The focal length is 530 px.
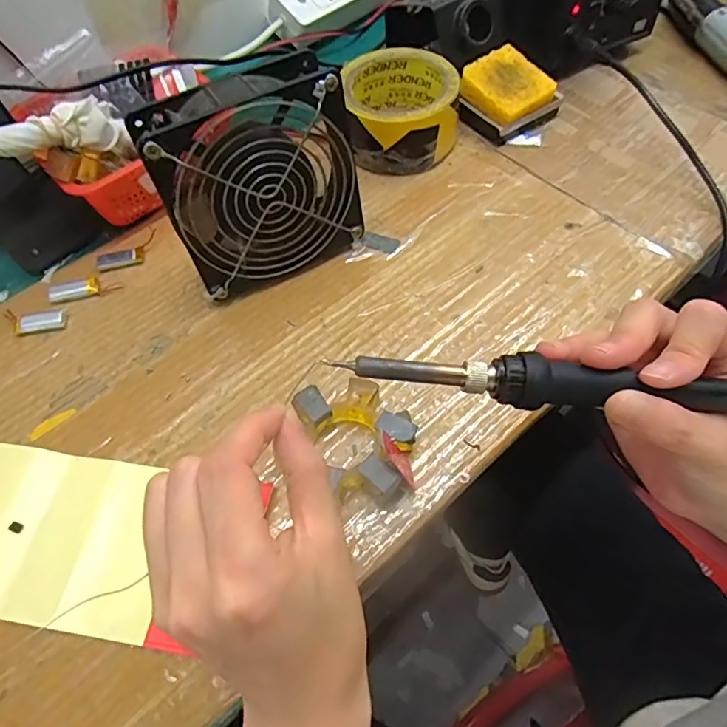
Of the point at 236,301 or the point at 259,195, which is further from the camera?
the point at 236,301

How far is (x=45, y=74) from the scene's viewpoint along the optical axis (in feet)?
1.400

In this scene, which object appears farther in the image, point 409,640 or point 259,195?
point 409,640

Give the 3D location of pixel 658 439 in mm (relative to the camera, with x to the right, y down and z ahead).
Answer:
(111, 29, 197)

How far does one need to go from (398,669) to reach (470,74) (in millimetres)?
962

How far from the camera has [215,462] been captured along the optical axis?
6.62 inches

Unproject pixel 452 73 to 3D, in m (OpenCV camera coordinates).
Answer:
(0.070, -0.228, 0.413)

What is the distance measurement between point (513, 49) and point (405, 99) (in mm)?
97

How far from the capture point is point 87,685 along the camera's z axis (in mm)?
253

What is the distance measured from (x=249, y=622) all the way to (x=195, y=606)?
17mm

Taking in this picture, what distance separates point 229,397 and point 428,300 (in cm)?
14.7

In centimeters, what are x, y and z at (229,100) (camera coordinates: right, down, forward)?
(-7.3, -14.4, 28.8)

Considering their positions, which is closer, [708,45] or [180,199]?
[180,199]

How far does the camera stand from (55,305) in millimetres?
370

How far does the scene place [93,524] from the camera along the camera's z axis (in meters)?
0.296

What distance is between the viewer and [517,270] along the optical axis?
369mm

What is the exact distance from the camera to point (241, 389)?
333 mm

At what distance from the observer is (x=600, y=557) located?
1.626ft

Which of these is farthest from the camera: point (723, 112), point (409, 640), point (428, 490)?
point (409, 640)

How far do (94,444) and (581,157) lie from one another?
41.6 cm

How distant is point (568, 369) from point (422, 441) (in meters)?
0.122

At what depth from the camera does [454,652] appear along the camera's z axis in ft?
3.190

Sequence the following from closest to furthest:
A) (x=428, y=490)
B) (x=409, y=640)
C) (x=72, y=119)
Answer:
(x=428, y=490) < (x=72, y=119) < (x=409, y=640)
